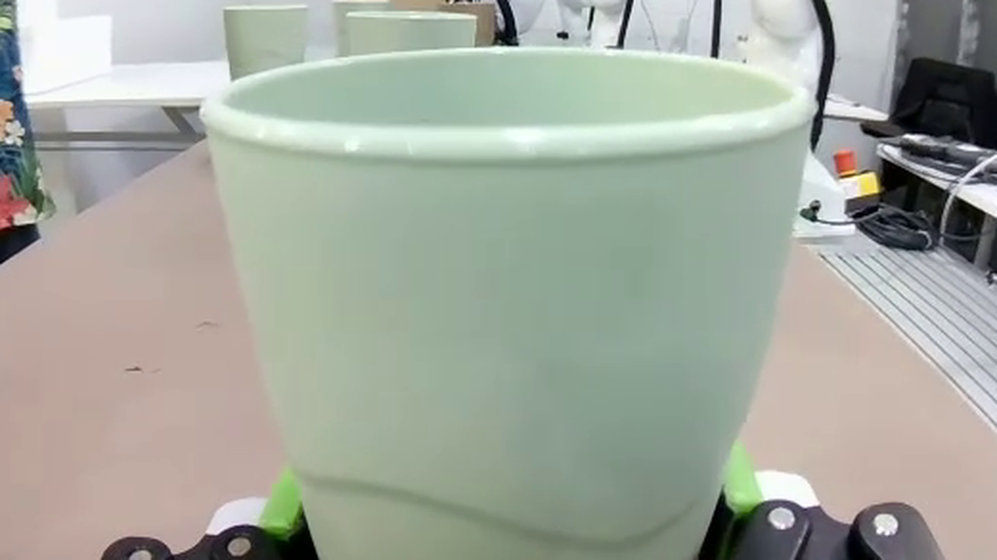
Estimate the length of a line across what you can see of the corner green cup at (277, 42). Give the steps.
Physical size: about 8.2 cm
Endpoints: (226, 42), (307, 42)
Size in pixels = 307 - 226 = 81 px
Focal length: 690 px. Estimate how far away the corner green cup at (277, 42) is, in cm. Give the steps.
Depth = focal length * physical size / size in pixels = 690 * 8.2 / 81 = 69.9 cm
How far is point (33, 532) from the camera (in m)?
0.20
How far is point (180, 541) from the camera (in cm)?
21.3
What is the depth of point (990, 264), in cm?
56.7
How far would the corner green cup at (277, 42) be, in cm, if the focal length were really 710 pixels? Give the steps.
Depth = focal length * physical size / size in pixels = 710 * 8.2 / 81 = 71.9 cm
